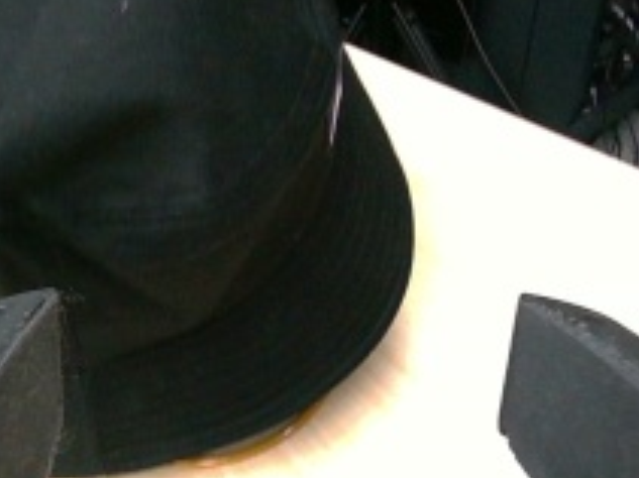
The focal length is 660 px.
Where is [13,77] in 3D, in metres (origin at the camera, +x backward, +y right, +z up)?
(-0.179, -0.087, 0.046)

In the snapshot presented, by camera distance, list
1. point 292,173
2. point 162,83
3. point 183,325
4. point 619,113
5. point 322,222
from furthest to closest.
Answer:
point 619,113
point 322,222
point 183,325
point 292,173
point 162,83

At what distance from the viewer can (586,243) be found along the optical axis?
415mm

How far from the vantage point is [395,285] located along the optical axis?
321 millimetres

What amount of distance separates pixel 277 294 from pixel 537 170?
255mm

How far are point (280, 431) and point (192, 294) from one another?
12.9cm

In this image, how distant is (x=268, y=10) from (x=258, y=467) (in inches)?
8.43

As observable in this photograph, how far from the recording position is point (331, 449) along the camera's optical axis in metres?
0.32

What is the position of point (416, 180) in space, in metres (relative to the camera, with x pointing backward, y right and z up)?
(-0.470, 0.064, 0.040)

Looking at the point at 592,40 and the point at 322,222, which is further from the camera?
the point at 592,40

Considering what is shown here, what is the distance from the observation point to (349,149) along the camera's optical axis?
0.31m

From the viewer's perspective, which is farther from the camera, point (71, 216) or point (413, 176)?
point (413, 176)

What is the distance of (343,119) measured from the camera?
0.31 m

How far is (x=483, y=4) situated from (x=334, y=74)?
4.530 feet

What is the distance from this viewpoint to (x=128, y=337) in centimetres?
24.2

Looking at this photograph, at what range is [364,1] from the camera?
5.046 feet

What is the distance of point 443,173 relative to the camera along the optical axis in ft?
1.55

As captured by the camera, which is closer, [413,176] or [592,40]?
[413,176]

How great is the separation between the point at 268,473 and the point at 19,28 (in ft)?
0.75

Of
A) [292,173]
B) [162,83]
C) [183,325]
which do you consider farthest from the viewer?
[183,325]

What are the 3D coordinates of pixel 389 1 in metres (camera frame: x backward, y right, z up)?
(-1.545, 0.148, 0.529)

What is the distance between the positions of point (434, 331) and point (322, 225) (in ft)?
0.39

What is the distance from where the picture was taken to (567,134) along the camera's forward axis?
1.52 meters
